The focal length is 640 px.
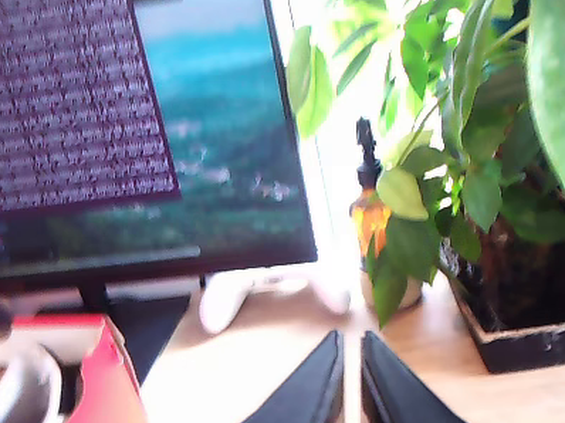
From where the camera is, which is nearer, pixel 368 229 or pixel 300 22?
pixel 300 22

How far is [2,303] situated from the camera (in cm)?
62.8

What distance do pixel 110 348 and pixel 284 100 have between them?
0.755 ft

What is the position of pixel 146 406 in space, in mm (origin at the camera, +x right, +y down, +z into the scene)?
(-119, 173, 588)

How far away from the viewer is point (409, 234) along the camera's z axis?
499 mm

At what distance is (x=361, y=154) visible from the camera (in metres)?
0.595

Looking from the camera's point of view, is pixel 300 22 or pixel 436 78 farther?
pixel 436 78

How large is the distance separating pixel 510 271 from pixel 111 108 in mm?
363

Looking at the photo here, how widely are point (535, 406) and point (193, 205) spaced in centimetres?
30.9

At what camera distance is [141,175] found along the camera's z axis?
0.527 meters

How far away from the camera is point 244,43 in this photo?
47.3 cm

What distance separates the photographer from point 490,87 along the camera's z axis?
0.425 m

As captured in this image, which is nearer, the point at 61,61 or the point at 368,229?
the point at 61,61

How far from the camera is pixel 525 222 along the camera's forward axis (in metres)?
0.480

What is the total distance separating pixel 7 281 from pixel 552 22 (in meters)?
0.501

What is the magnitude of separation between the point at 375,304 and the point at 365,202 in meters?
0.097

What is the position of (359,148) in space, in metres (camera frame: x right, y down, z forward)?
(0.071, -0.059, 0.593)

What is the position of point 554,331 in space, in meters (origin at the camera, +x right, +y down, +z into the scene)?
(0.212, 0.094, 0.490)

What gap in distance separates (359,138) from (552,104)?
13.16 inches

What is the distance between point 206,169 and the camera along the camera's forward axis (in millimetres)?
514

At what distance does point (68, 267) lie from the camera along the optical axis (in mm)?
571
